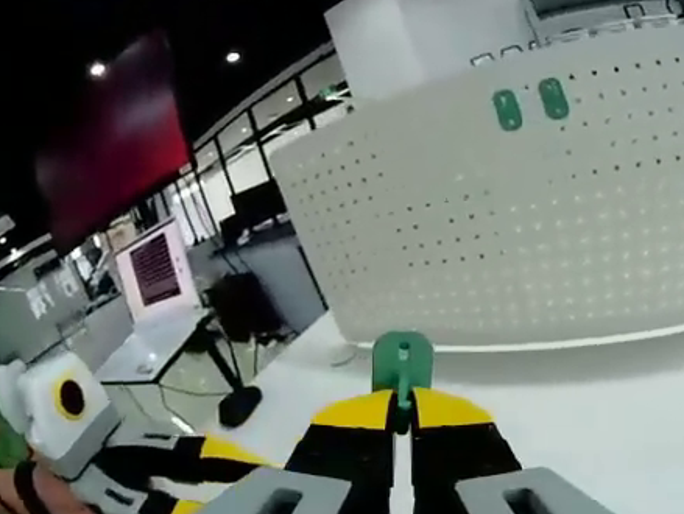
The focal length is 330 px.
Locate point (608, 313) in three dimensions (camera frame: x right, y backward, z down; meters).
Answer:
(0.323, -0.306, 0.078)

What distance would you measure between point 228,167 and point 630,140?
5.62 metres

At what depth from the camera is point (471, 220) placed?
368 millimetres

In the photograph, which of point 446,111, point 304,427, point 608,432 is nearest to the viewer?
point 608,432

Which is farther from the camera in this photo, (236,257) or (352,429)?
(236,257)

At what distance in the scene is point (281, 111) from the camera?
13.673 feet

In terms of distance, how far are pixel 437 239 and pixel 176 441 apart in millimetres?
361

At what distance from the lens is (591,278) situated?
0.30 m

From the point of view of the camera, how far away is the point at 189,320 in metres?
0.73

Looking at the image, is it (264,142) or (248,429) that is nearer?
(248,429)

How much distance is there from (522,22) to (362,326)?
2634 mm

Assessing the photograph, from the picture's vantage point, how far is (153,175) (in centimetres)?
59.7

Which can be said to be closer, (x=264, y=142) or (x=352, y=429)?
(x=352, y=429)

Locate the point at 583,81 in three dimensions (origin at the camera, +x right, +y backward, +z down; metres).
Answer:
(0.231, -0.225, -0.174)

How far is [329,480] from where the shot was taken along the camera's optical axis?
5.9 cm

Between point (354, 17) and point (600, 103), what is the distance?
114.00 inches

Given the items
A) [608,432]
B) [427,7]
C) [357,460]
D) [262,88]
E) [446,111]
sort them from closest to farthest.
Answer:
[357,460], [608,432], [446,111], [427,7], [262,88]

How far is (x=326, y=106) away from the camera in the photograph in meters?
3.73

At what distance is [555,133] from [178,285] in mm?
822

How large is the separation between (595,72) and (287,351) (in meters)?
0.71

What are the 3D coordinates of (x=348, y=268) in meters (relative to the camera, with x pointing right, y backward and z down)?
(0.010, -0.519, 0.018)

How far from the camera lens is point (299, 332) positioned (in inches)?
104.48

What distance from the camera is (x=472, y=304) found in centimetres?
41.7
